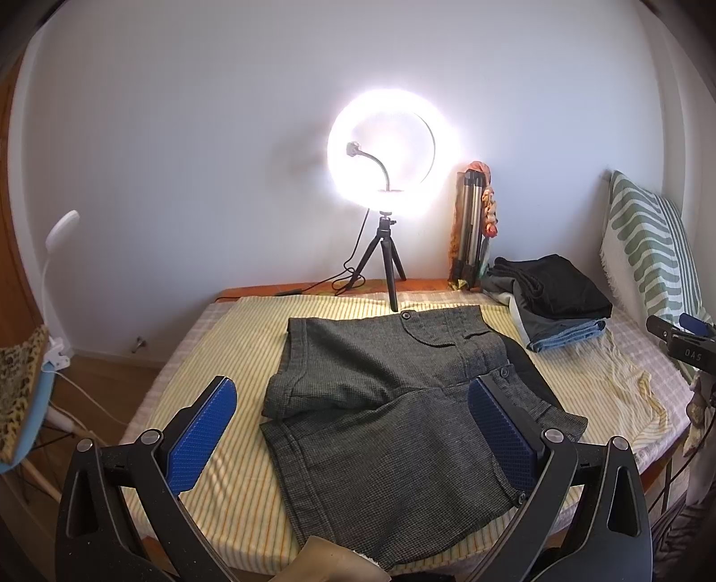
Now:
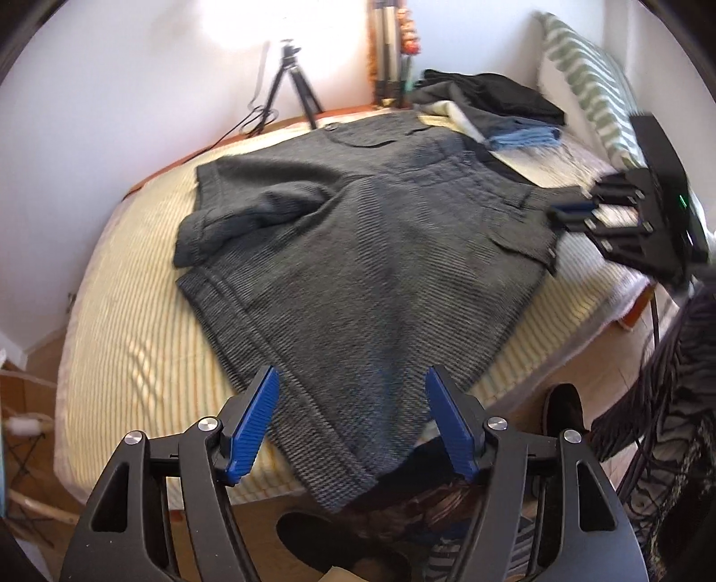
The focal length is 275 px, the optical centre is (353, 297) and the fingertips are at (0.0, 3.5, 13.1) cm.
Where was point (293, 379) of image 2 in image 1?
[327, 520]
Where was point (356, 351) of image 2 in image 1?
[368, 519]
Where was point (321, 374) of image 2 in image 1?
[344, 524]
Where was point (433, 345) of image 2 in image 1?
[416, 526]
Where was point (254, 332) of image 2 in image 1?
[310, 485]
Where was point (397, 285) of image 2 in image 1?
[410, 482]
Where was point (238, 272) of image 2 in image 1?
[308, 439]
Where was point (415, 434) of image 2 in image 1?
[386, 569]
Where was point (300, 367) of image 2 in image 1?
[333, 515]
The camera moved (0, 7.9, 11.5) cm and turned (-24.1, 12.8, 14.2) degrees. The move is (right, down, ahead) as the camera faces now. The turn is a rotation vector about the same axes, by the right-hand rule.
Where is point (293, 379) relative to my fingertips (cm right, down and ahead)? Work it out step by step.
In image 1: (327, 520)
Lens distortion: too large to triangulate
Depth ≈ 16.7 cm
Right of the camera ≈ -3.8 cm
Down from the camera ≈ 5.2 cm
Offset = (right, down, depth) − fingertips = (-3.8, 5.2, 16.7) − (0.0, 3.5, 13.1) = (-3.8, 1.7, 3.6) cm
Would closing now pinch that exact spot? no
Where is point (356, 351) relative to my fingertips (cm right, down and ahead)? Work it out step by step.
In image 1: (368, 519)
Lens distortion: too large to triangulate
Depth ≈ 16.7 cm
Right of the camera = (x − centre x) × depth ÷ focal length = (356 − 353) × 16.7 ÷ 275 = 0.2 cm
Down from the camera = (y − centre y) × depth ÷ focal length = (351 − 297) × 16.7 ÷ 275 = 3.3 cm
Offset = (right, down, depth) − fingertips = (0.2, 3.3, 16.7) − (0.0, 3.5, 13.1) = (0.2, -0.2, 3.6) cm
Would closing now pinch that exact spot? no
